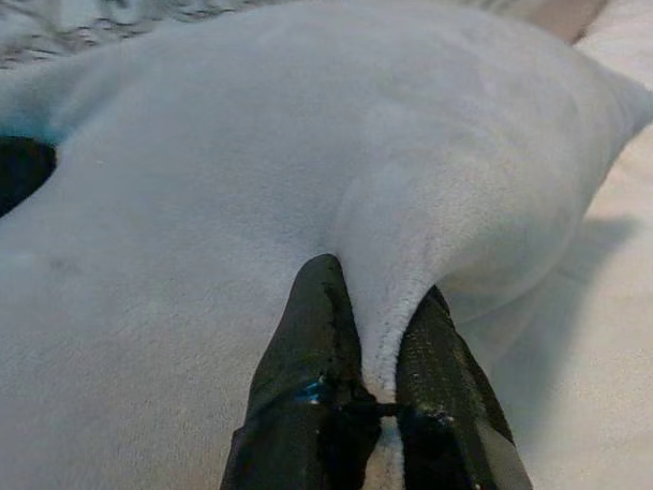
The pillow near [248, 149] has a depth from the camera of 0.124 m.
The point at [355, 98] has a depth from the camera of 0.126 m.
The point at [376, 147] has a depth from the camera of 0.109 m.
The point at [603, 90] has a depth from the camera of 0.225 m.
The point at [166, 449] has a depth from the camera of 0.087 m.
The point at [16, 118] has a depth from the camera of 0.158 m.
